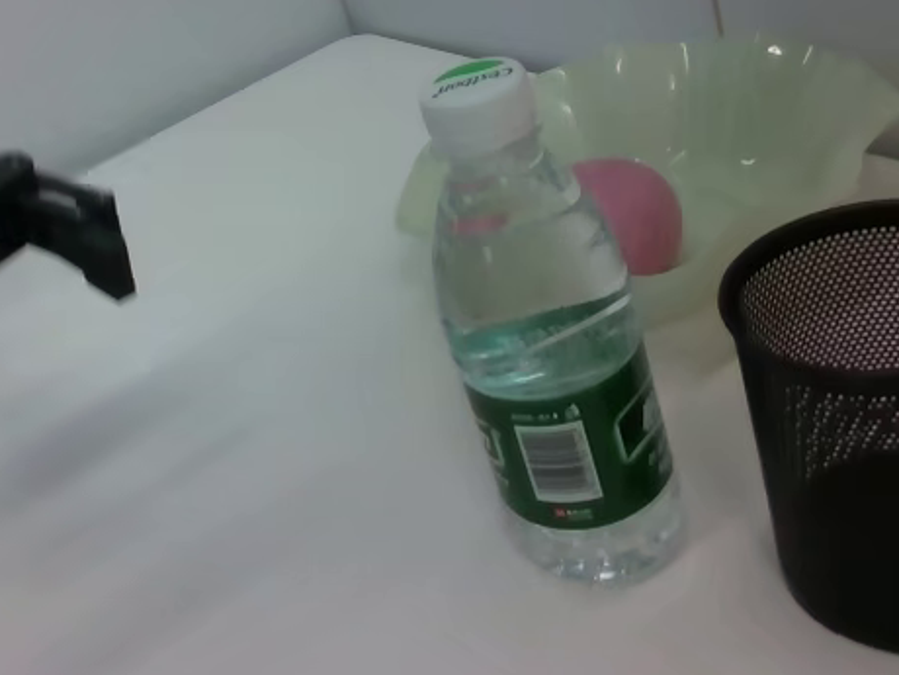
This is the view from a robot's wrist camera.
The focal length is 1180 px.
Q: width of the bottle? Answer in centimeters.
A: 5.6
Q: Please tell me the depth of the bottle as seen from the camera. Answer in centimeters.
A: 35.2
